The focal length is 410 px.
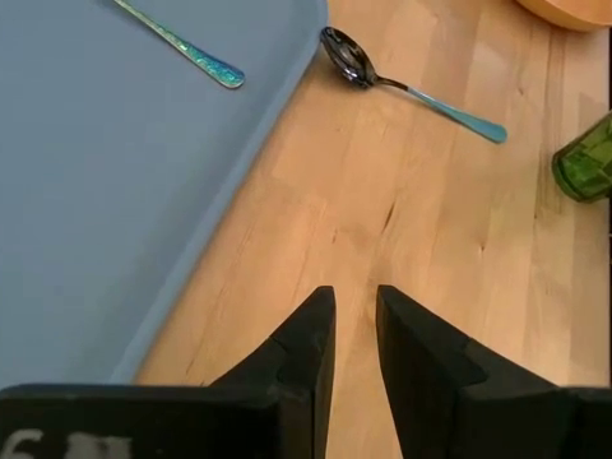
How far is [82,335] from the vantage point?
0.235m

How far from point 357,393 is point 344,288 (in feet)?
0.233

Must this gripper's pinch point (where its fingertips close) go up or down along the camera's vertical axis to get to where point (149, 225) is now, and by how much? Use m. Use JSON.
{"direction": "up", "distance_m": 0.023}

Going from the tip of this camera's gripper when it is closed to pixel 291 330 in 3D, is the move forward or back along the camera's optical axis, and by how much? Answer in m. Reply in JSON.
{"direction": "back", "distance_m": 0.032}

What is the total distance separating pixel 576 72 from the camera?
49.0cm

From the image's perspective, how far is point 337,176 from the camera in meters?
0.328

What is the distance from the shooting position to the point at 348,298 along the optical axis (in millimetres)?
296

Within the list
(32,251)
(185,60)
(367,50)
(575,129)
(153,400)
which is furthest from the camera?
(575,129)

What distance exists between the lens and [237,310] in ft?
0.880

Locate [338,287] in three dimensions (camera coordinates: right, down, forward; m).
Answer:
(0.023, 0.042, 0.296)

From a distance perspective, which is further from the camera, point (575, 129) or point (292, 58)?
point (575, 129)

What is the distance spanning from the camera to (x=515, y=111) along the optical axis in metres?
0.427

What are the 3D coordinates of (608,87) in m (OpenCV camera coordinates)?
(0.379, -0.178, 0.507)

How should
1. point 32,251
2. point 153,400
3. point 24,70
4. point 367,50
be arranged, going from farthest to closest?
point 367,50 → point 24,70 → point 32,251 → point 153,400

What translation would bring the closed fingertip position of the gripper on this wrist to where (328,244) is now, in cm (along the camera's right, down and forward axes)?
(0.5, -0.9, 19.6)

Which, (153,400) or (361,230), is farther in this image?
(361,230)

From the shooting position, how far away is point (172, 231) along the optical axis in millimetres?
272

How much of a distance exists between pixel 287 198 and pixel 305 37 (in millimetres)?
153

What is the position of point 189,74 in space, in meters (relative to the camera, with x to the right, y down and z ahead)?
(-0.089, -0.119, 0.317)

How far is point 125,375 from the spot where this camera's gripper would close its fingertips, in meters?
0.180

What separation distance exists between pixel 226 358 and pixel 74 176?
0.151m

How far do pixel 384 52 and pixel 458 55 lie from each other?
3.61 inches

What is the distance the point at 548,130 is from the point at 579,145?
5.2 cm

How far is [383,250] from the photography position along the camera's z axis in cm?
31.9

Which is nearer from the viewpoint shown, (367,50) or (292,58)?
(292,58)

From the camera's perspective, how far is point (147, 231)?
26.7 centimetres

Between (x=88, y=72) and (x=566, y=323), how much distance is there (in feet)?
1.418
